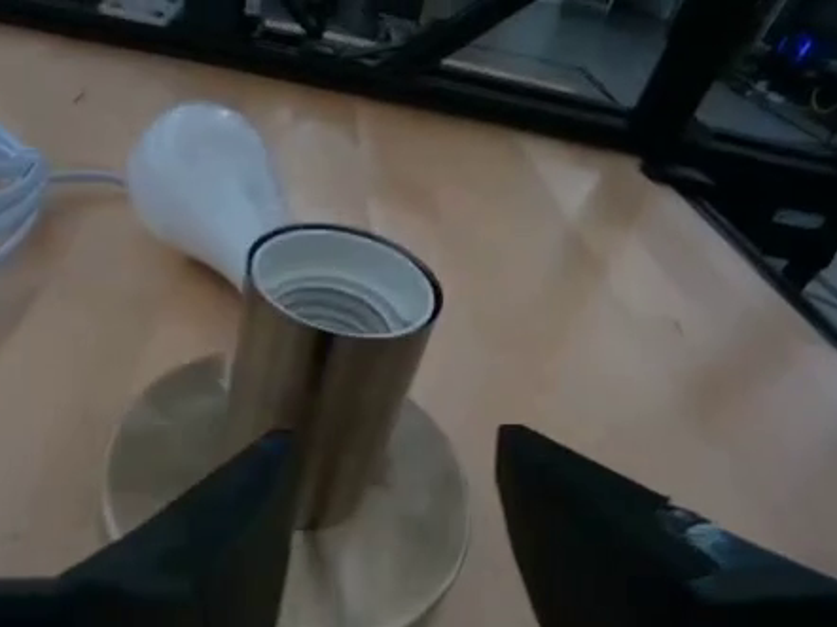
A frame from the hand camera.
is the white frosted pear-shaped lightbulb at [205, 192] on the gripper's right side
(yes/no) no
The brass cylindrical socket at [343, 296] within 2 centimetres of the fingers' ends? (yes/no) no
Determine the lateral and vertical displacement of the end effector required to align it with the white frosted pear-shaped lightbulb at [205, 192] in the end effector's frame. left by 5.9 centimetres, then up by 3.2 centimetres
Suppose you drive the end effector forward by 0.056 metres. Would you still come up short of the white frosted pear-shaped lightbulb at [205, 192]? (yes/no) yes
